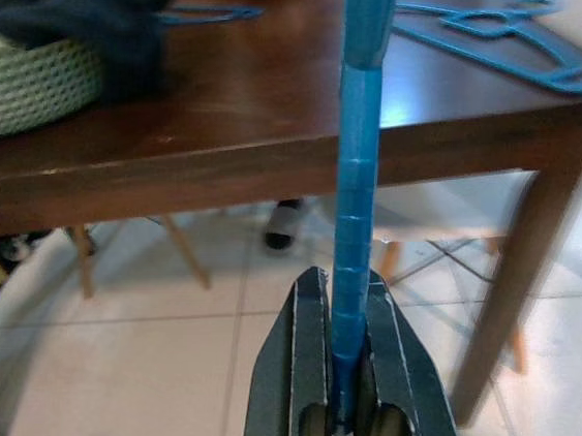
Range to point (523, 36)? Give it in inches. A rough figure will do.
Maybe 17 in.
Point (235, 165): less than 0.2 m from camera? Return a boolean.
False
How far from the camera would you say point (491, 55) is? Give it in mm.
That's 418 mm.
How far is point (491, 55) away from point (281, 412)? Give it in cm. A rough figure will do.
Approximately 45 cm.
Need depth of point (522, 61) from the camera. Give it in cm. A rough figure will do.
The depth is 40 cm.
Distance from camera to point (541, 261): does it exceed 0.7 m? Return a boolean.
False
